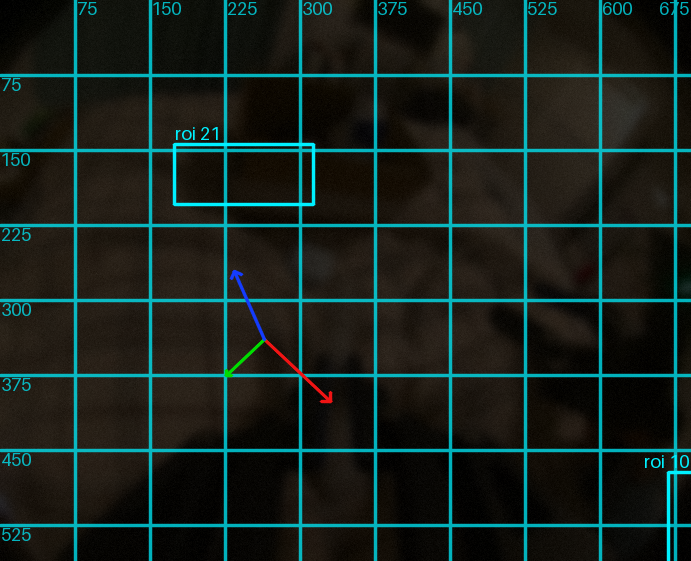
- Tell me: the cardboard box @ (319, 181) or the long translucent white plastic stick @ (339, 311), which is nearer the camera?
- The long translucent white plastic stick sits closer.
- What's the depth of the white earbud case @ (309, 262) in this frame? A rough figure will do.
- Depth: 29 cm.
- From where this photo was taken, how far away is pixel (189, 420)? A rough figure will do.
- Pixel (189, 420) sits about 11 cm away.
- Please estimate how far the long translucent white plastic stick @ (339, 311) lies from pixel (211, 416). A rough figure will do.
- Around 9 cm, point to point.
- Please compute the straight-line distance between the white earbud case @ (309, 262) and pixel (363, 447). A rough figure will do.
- The distance is about 23 cm.
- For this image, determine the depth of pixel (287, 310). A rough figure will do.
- Approximately 21 cm.
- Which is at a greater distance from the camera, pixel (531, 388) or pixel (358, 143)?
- Probably pixel (358, 143).
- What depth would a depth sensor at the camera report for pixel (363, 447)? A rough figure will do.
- Approximately 7 cm.
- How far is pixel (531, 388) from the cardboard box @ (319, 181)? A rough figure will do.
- Roughly 27 cm.
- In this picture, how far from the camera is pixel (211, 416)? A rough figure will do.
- Estimated at 12 cm.
